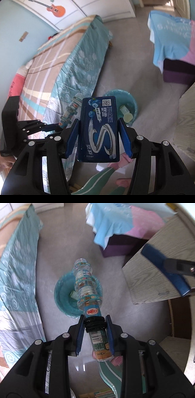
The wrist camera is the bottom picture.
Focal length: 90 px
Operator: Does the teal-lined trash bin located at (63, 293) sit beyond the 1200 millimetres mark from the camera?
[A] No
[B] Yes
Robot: A
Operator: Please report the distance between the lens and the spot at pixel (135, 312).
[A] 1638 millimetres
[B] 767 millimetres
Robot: B
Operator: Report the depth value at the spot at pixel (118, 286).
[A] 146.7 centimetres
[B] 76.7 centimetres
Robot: B
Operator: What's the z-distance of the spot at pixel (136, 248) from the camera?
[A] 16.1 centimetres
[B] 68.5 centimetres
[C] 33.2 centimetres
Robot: B
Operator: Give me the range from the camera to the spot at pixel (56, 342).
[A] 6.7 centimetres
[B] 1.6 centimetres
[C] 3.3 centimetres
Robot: A
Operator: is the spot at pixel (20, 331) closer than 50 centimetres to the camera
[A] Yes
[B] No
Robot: A
